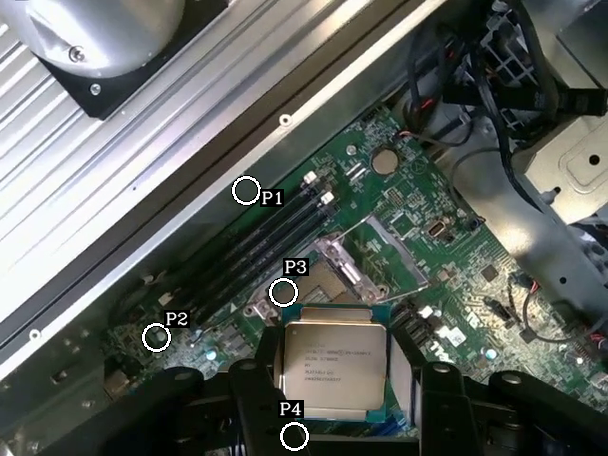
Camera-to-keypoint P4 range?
Roughly 7 centimeters

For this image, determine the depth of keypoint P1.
Roughly 25 centimeters

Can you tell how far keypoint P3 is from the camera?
Roughly 30 centimeters

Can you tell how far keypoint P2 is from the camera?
Roughly 31 centimeters

